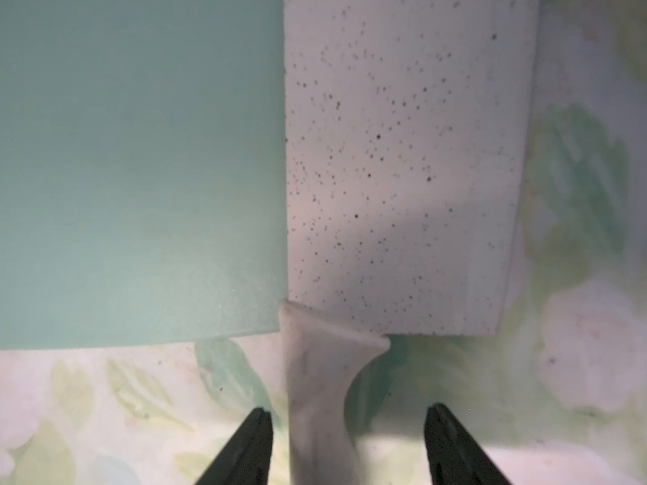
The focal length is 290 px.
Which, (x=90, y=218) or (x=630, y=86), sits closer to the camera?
(x=630, y=86)

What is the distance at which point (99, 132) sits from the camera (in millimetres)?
98

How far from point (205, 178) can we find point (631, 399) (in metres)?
0.16

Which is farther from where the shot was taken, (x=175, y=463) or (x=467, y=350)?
(x=175, y=463)

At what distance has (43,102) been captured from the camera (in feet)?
0.32

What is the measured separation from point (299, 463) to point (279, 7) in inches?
5.53

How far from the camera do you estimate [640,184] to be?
3.08 inches

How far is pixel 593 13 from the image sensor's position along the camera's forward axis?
73 mm

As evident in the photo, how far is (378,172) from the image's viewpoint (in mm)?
88

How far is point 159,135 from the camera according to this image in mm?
95

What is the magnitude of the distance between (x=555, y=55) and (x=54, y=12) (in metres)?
0.14

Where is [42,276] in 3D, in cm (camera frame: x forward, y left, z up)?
(11.2, 10.4, -1.2)

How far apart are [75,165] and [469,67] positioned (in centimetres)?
12.7

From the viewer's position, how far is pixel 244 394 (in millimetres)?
113

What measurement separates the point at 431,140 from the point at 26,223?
0.14m

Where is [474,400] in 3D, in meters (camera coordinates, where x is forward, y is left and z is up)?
(0.098, -0.054, -0.053)

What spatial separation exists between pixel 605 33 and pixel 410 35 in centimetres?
5.1

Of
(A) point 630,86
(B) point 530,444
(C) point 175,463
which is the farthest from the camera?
(C) point 175,463

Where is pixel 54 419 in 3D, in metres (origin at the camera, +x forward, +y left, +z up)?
(0.132, 0.119, -0.073)

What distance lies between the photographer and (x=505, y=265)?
0.288 feet

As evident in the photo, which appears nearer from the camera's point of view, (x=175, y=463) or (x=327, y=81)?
(x=327, y=81)

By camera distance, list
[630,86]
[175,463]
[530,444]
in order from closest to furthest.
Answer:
[630,86] < [530,444] < [175,463]

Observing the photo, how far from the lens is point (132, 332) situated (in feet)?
0.37
